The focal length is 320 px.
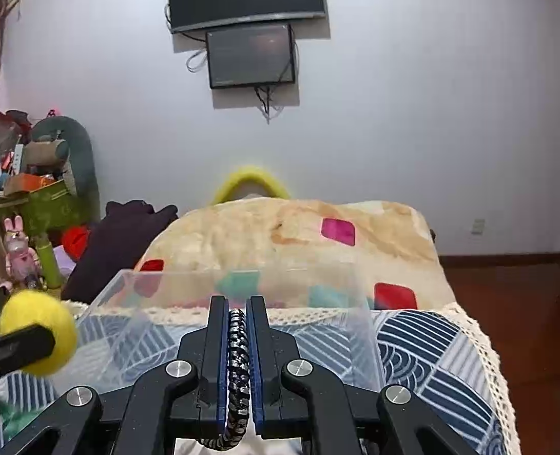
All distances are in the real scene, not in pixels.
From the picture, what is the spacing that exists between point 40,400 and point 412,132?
1625 mm

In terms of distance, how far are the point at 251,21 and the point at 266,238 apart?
3.550ft

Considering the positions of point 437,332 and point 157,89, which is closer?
point 437,332

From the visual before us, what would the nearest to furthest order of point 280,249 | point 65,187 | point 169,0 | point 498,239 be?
point 280,249 → point 169,0 → point 65,187 → point 498,239

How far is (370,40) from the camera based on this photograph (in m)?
1.263

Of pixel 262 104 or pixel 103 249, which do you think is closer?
pixel 103 249

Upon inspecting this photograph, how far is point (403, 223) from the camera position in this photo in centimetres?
79.0

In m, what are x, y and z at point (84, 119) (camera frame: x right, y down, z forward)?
(-1.090, -0.626, 1.484)

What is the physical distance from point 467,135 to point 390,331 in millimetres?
1512

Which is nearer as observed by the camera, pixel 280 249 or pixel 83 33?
pixel 280 249

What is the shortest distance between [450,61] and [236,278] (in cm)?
155.8

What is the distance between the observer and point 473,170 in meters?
1.452

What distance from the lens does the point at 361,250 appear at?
2.331 feet

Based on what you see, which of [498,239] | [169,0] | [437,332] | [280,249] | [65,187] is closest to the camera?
[437,332]

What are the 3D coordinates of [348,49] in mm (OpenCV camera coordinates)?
(346, -819, 1289)

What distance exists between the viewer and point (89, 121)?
4.882ft

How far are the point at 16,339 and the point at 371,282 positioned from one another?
0.585 m

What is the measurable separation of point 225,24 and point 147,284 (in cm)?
134.4

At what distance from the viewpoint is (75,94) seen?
4.679ft

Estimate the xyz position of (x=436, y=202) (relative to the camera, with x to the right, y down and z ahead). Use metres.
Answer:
(0.837, -0.133, 1.541)

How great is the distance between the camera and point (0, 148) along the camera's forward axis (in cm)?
130.7

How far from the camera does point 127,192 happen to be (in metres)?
1.648

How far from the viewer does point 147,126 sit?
1494 mm
